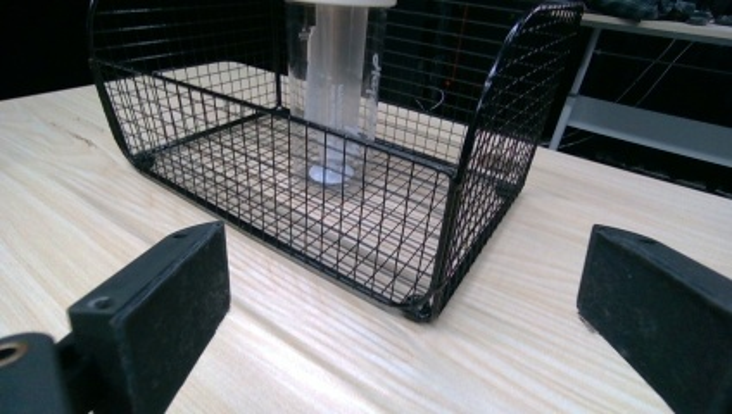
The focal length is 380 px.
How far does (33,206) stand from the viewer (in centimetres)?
29.4

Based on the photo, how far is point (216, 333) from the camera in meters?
0.210

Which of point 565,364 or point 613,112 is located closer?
point 565,364

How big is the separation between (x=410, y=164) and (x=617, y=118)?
1.722 metres

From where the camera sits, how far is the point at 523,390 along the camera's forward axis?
7.63 inches

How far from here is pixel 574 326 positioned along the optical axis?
0.231m

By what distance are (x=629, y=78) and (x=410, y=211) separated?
1.862 metres

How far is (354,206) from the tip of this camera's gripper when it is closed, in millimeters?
206

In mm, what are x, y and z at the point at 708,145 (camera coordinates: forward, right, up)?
(1531, 1410, 251)

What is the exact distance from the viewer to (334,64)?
262mm

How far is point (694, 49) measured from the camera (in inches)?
58.44

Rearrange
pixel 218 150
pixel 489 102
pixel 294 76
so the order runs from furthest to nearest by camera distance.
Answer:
pixel 218 150, pixel 294 76, pixel 489 102

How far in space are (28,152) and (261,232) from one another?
27.8 centimetres

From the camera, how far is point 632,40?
158.1cm

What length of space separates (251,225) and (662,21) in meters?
1.477

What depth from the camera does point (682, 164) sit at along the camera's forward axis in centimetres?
174.3

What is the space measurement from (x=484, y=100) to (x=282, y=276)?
0.167 m

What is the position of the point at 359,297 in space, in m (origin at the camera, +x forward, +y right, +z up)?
(0.240, -0.003, -0.058)

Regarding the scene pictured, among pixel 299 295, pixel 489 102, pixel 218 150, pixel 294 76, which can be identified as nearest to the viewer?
pixel 489 102

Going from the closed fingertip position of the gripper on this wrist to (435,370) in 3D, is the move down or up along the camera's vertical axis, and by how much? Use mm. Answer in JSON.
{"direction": "down", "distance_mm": 81}

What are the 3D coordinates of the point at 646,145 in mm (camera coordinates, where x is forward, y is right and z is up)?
(1824, 1377, 299)

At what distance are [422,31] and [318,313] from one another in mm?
1569

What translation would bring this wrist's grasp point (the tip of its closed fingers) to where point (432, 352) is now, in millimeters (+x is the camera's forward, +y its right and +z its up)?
(97, 29, -75)

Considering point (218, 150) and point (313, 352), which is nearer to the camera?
point (313, 352)

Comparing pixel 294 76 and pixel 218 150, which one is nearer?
pixel 294 76

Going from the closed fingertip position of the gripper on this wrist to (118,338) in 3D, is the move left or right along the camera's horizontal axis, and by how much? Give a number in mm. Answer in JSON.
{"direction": "left", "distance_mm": 45}

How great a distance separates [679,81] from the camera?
1559mm
